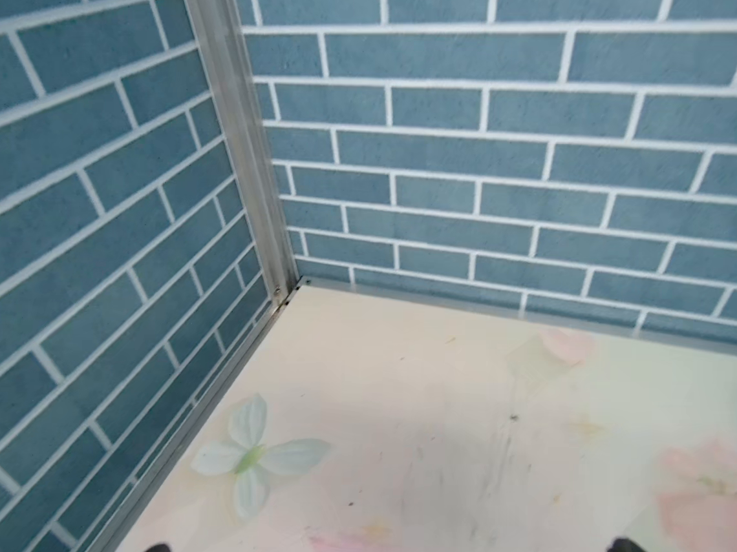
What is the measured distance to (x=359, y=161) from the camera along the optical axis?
466mm

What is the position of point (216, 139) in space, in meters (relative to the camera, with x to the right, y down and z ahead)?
(-0.155, -0.129, 0.465)

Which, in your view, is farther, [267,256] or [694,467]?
[267,256]

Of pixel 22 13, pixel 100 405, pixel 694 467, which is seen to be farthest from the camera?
pixel 100 405

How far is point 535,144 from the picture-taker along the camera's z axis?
39.0 centimetres

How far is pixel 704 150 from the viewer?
1.119ft

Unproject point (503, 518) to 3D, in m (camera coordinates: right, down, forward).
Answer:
(0.100, 0.169, 0.308)

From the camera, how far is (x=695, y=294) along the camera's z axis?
16.21 inches

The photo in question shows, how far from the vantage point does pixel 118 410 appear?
384 mm

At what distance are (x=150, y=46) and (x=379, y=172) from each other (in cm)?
22.2

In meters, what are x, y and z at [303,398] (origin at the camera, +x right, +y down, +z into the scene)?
(-0.061, 0.109, 0.409)

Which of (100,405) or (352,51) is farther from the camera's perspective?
(352,51)

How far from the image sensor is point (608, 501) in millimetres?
308

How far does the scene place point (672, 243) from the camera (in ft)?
1.278

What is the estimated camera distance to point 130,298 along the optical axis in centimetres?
38.5

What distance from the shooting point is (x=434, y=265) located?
0.498m

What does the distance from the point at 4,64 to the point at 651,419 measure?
52.2 cm

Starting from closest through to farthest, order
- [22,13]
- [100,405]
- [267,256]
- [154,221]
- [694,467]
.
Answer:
1. [22,13]
2. [694,467]
3. [100,405]
4. [154,221]
5. [267,256]

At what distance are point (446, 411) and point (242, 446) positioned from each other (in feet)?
0.593

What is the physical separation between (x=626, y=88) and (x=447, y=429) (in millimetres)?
297

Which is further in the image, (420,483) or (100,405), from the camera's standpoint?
(100,405)

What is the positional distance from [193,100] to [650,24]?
0.385m

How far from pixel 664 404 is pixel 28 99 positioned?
0.525 metres
